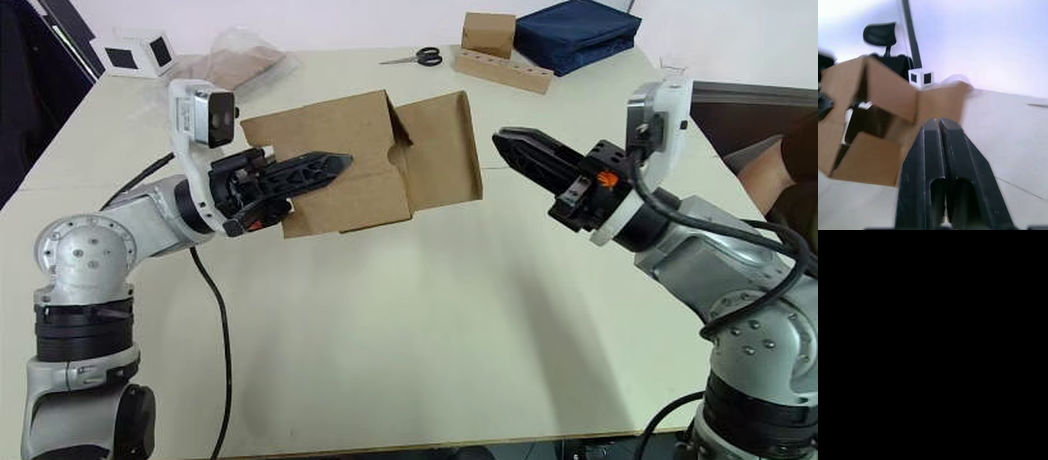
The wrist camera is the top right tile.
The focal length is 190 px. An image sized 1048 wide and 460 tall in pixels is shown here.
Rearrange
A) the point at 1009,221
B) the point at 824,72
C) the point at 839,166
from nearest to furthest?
1. the point at 1009,221
2. the point at 839,166
3. the point at 824,72

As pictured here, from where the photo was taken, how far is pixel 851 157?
15.5 centimetres

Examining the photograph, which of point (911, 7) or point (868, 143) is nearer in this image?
point (868, 143)

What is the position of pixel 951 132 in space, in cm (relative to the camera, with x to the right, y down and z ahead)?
(0.7, 0.7, 7.6)

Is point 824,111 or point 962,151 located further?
point 824,111

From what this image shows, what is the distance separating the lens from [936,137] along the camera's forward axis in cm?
7.4

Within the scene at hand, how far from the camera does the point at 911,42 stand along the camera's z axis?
3.290 feet

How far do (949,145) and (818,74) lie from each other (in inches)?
9.71

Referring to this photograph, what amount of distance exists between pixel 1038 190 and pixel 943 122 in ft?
1.017

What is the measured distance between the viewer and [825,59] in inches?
9.76

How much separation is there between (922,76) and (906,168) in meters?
0.787

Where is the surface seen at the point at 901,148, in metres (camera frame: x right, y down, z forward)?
(-0.030, 0.032, 0.179)

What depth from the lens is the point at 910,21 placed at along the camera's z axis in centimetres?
95.1

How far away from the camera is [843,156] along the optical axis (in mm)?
153

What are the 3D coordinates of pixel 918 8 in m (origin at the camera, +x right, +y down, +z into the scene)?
(-0.069, -0.514, 0.890)

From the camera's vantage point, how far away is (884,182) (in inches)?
6.68

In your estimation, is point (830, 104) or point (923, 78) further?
point (923, 78)

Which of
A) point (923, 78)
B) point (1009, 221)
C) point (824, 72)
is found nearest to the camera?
point (1009, 221)

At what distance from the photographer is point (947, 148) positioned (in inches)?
2.77

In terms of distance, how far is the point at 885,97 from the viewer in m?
0.169

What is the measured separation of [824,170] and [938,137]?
0.127m
